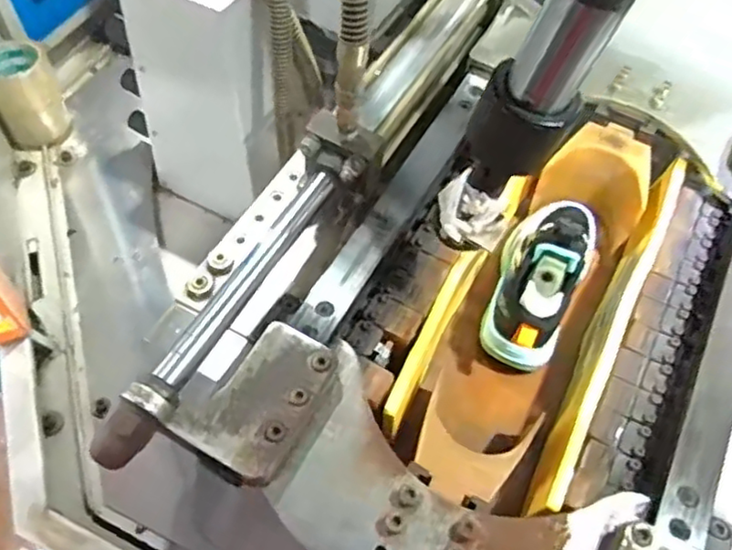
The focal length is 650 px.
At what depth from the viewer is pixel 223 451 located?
440 millimetres

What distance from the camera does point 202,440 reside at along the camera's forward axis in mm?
441

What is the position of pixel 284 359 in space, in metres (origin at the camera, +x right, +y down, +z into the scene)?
(-0.060, 0.062, 0.479)

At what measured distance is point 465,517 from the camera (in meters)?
0.440

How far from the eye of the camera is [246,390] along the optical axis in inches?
18.29

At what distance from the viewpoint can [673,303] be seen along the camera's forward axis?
1.905 ft

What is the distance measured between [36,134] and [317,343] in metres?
0.672

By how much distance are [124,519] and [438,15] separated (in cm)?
62.1

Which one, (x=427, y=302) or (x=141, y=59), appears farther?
(x=141, y=59)

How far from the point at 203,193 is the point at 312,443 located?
560mm

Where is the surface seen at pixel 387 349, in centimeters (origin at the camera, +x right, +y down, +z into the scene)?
(1.8, 6.2, 54.3)

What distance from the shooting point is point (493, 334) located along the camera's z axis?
2.035ft

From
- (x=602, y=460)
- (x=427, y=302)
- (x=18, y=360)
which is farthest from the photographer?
(x=18, y=360)

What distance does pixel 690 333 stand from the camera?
56.3cm

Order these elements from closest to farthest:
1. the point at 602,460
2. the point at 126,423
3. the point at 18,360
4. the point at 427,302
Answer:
the point at 126,423
the point at 602,460
the point at 427,302
the point at 18,360

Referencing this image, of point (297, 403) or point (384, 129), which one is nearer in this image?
point (297, 403)

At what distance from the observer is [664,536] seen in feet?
1.401

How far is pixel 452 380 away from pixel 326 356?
0.186m

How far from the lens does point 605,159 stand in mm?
684

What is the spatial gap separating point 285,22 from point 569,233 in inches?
13.70

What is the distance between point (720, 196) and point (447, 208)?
0.341 m

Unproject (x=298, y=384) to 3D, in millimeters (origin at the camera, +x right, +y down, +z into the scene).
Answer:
(-49, 79, 467)

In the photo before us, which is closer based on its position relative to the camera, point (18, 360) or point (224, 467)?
point (224, 467)
